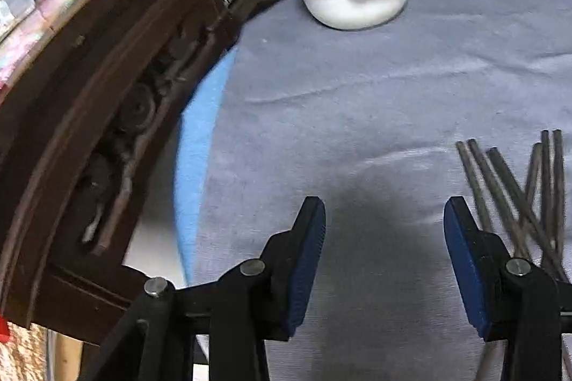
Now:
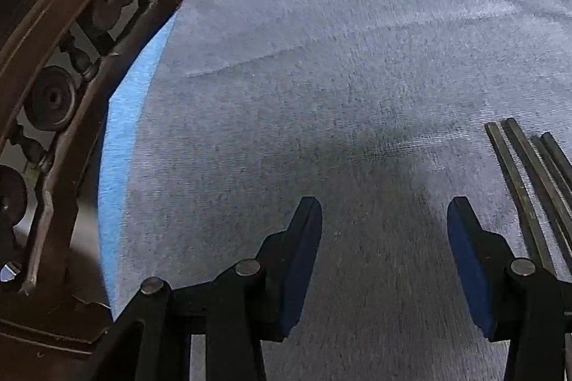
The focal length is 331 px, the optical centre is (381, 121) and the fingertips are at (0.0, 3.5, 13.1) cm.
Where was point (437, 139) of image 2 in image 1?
[422, 151]
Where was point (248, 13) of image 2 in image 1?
[292, 58]
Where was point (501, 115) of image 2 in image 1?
[467, 137]
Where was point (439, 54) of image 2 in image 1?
[429, 97]
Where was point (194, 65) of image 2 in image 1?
[254, 94]
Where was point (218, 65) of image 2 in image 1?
[273, 96]
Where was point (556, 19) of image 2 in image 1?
[516, 72]
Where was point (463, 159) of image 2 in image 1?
[438, 164]
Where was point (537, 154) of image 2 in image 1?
[489, 163]
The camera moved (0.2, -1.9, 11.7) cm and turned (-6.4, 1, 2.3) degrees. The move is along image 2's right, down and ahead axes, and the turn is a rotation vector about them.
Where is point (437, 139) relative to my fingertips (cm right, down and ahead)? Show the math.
Same point in image 1: (422, 151)
Lens distortion: small
Without the rotation = (422, 151) rotated by (6.4, -1, -2.3) degrees = (416, 112)
Parallax in y = 112 - 139 = -27 px
Pixels from centre = 112 - 121 = -9 px
Depth = (focal length × move down - pixels from centre × move ahead) / parallax = (331 × (-1.9) - (-9) × 11.7) / (-27) = (-628.9 - (-105.3)) / (-27) = -523.6 / (-27) = 19.4 cm
Right of the camera = (x - centre x) × depth / focal length = (437 - 381) × 19.4 / 331 = 3.3 cm
Down from the camera = (y - centre y) × depth / focal length = (139 - 121) × 19.4 / 331 = 1.1 cm
From the fingertips = (right, down, depth) - fingertips = (3.3, 1.1, 19.4) - (0.0, 3.5, 13.1) = (3.3, -2.4, 6.3) cm
Would the fingertips close on that exact spot? no
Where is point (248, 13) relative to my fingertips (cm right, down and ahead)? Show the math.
Same point in image 1: (292, 58)
Lens distortion: too large to triangulate
Depth by eye ≈ 28.8 cm
Right of the camera ≈ -12.8 cm
Down from the camera ≈ -10.4 cm
From the fingertips = (right, down, depth) - fingertips = (-12.8, -10.4, 28.8) - (0.0, 3.5, 13.1) = (-12.8, -13.9, 15.7) cm
Would the fingertips close on that exact spot? no
